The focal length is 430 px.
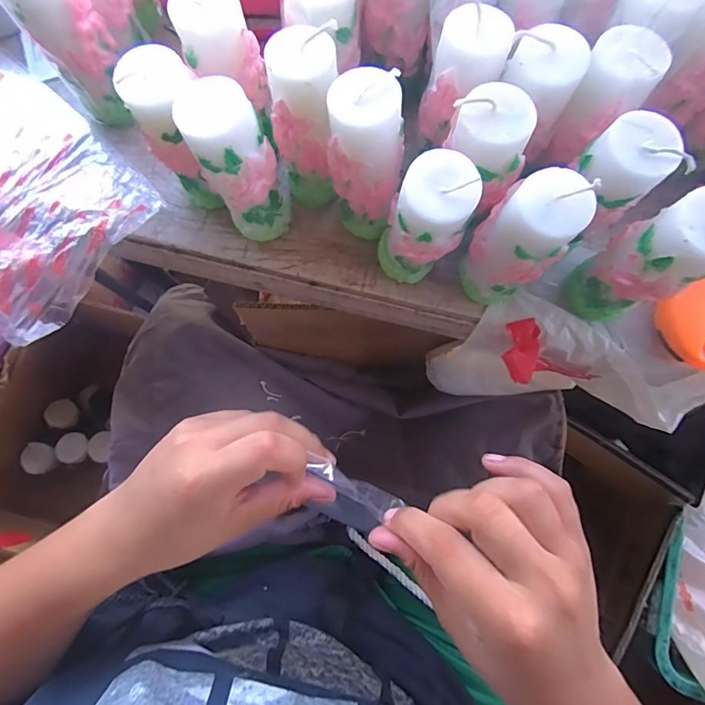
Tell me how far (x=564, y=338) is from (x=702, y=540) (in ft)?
2.294

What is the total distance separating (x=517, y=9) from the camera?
24.7 centimetres

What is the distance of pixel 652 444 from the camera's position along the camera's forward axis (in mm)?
647

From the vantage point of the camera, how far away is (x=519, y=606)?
18.1 centimetres

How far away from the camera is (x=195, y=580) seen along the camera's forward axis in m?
0.410

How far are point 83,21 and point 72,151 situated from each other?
0.089 m

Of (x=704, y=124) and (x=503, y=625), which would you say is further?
(x=704, y=124)

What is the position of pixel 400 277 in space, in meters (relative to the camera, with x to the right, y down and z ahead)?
(0.033, -0.051, 0.293)

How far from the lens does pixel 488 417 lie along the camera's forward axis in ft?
1.516

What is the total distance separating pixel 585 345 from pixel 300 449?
0.680ft

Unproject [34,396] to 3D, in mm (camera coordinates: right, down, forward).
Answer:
(-546, 75, 734)

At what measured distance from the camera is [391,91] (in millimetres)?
214

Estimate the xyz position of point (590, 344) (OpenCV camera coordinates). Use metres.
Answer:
(0.161, -0.006, 0.296)

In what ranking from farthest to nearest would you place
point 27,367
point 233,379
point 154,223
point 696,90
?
point 27,367 → point 233,379 → point 154,223 → point 696,90

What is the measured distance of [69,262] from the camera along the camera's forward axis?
11.55 inches

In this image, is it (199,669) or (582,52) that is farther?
(199,669)

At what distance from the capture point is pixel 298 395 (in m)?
0.514

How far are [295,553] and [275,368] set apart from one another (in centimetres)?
19.5

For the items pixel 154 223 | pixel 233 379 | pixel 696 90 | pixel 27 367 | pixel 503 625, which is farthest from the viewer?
pixel 27 367

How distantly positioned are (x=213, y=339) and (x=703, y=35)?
1.432ft

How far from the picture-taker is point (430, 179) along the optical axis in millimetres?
205

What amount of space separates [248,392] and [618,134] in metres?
0.403

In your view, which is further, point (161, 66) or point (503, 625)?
point (161, 66)
